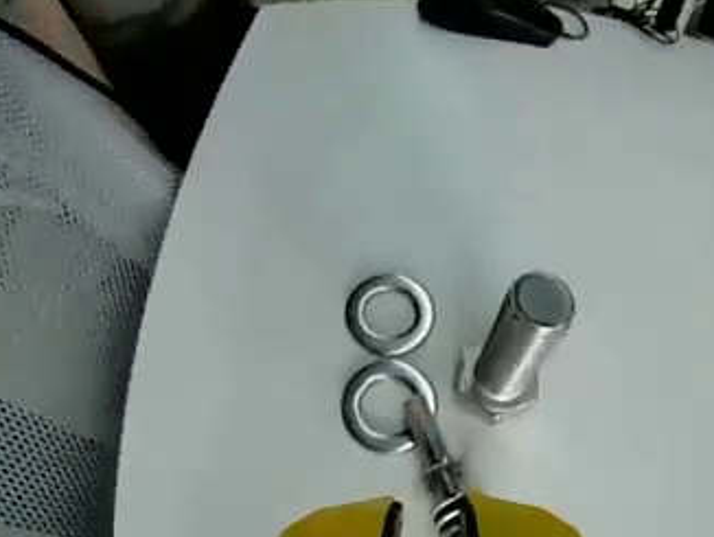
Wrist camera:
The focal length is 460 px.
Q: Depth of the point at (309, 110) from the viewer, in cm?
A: Approximately 27.1 centimeters.
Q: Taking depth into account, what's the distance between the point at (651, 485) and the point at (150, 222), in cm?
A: Approximately 27.1 centimeters.
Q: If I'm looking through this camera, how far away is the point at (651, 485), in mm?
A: Approximately 140 millimeters.
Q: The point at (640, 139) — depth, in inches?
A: Approximately 9.7 inches.
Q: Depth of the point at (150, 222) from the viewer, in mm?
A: Approximately 236 millimeters.
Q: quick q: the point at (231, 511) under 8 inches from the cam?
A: Yes.
